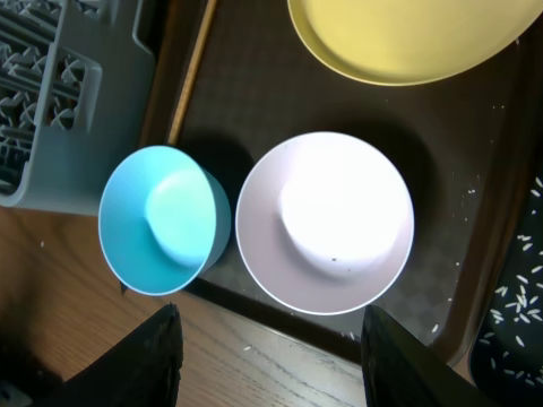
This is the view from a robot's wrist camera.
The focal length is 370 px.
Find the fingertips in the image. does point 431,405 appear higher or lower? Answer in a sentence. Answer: Point 431,405 is lower in the image.
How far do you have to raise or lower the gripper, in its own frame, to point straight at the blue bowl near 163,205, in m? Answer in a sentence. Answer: The up/down move of the end effector in its own frame that lines it up with the blue bowl near 163,205 is 0.075 m down.
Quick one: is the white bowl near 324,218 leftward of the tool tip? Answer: No.
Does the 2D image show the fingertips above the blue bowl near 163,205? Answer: No.
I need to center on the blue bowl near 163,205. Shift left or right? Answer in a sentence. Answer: Aligning the TCP with the blue bowl near 163,205 requires a shift to the left.
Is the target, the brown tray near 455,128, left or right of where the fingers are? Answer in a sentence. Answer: To bring the tool in line with the brown tray near 455,128, nudge it right.
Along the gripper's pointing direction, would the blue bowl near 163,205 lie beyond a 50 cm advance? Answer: No.
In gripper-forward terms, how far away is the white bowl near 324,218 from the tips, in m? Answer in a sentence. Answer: The along-axis distance from the fingertips to the white bowl near 324,218 works out to 0.180 m.
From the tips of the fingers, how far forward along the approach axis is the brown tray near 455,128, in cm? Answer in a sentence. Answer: Moving straight along its axis, the tool tip reaches the level of the brown tray near 455,128 after 18.2 cm.
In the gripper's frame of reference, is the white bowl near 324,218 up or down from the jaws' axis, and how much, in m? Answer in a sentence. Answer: The TCP, moving up or down in the tool frame to center on the white bowl near 324,218, needs to go 0.058 m down.
